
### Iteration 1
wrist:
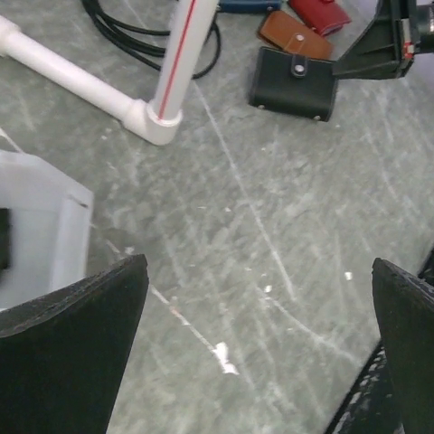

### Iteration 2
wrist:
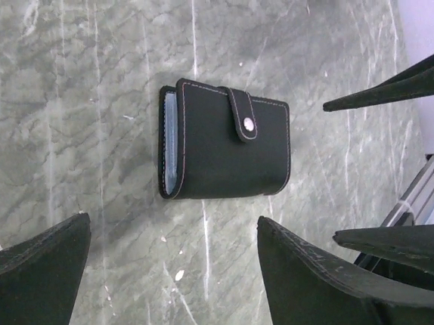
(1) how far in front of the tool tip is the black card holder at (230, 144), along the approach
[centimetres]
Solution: 7.6
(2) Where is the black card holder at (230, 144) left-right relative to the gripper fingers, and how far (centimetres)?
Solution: right 3.5
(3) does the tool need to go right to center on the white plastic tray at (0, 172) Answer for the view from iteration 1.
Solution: no
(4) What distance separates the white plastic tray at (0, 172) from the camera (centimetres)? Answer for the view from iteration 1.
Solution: 27.8
